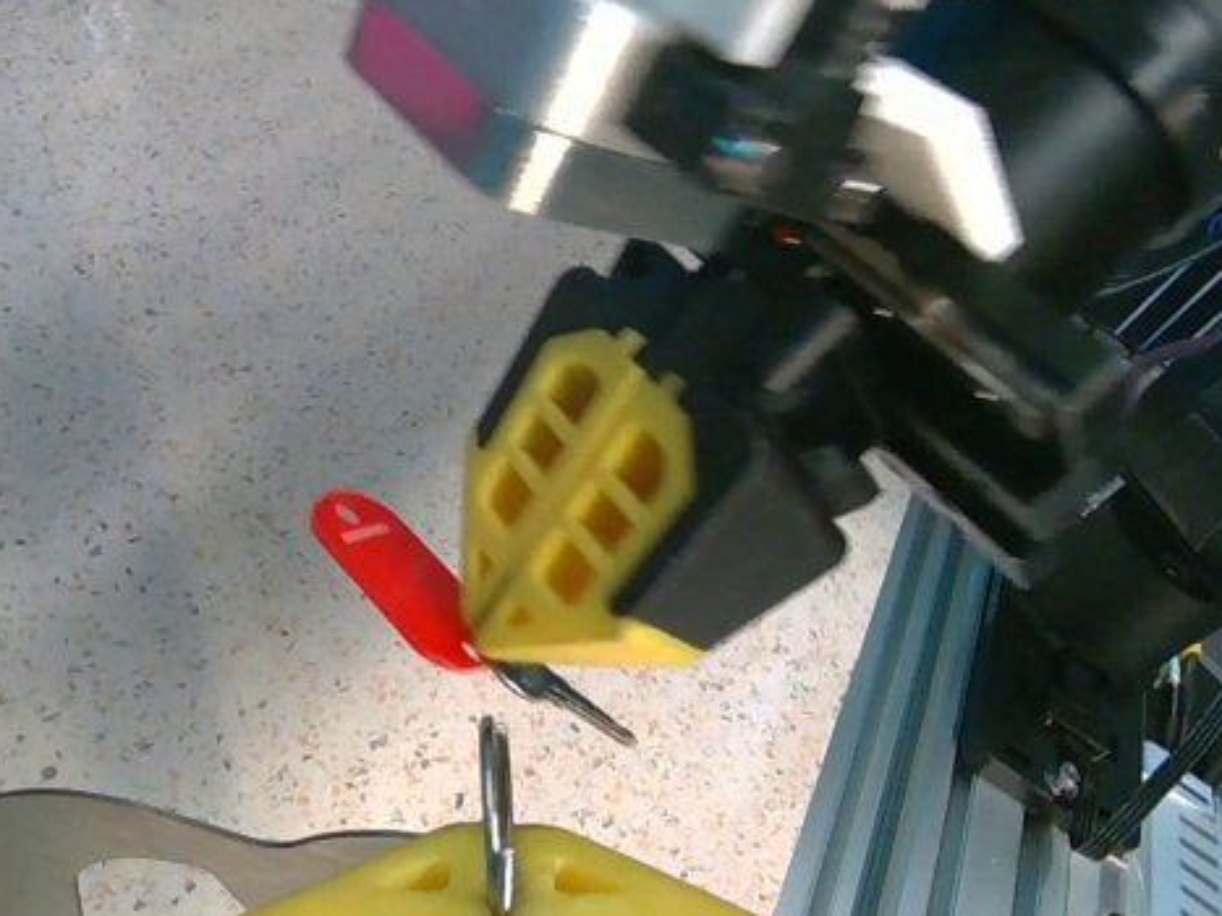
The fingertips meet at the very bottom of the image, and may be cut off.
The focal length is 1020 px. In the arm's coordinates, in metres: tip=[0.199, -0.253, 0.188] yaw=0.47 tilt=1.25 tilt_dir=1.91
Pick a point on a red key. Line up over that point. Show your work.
Red key: pixel (370, 540)
Going straight down, the gripper lands: below the image
Gap right in the image ≈ -0.004 m
Gap up in the image ≈ 0.093 m
Image right, in the arm's axes = (cos(yaw), sin(yaw)) = (cos(0.47), sin(0.47)) = (0.892, 0.453)
Image up, in the arm's axes = (-sin(yaw), cos(yaw)) = (-0.453, 0.892)
Move = gap right × image right + gap up × image up = -0.004 × (0.892, 0.453) + 0.093 × (-0.453, 0.892) = (-0.046, 0.081) m
Goal = tip + move = (0.199, -0.253) + (-0.046, 0.081) = (0.153, -0.172) m
Length of the move = √((-0.046)² + 0.081²) = 0.093 m
Lined up to begin with (within 0.02 m)? 0.093 ≥ 0.02, so no
